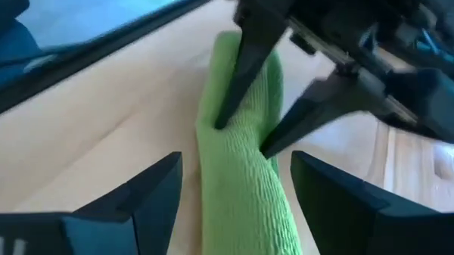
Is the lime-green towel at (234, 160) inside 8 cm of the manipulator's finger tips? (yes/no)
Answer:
yes
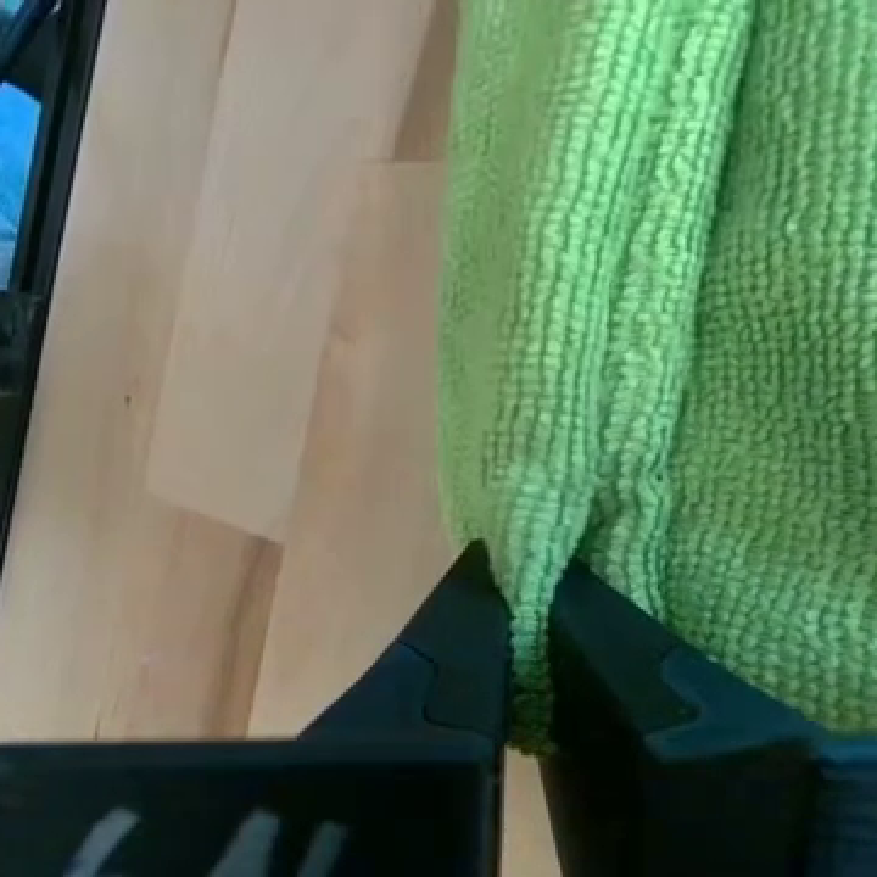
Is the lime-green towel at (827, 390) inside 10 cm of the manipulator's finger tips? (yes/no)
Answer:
yes
